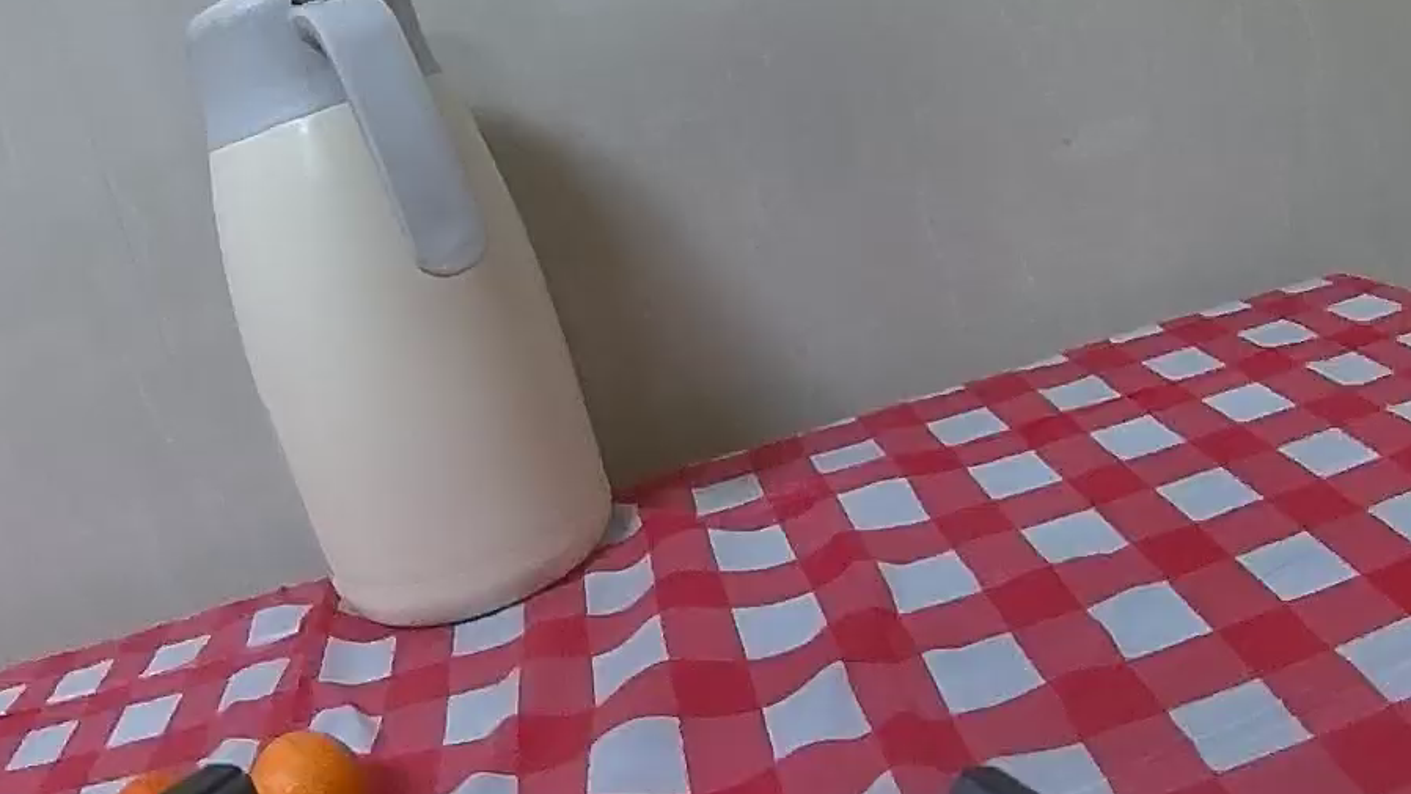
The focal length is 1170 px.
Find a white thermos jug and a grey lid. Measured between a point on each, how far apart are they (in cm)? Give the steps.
White thermos jug: at (395, 313), depth ≈ 43.2 cm
Grey lid: at (255, 71), depth ≈ 40.7 cm
Gap in the image plane ≈ 10.5 cm
Depth gap = 43.2 - 40.7 = 2.5 cm
Distance = √(gap in the image plane² + depth gap²) = √(10.5² + 2.5²) = 10.8 cm
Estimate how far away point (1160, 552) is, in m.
0.364
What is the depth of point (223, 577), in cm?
61.5
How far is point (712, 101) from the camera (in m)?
0.541
